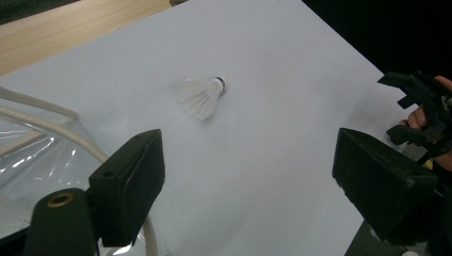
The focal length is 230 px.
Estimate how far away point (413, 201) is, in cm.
6.3
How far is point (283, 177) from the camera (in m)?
0.358
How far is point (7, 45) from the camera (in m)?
0.342
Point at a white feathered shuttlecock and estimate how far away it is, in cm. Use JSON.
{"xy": [202, 92], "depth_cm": 37.8}
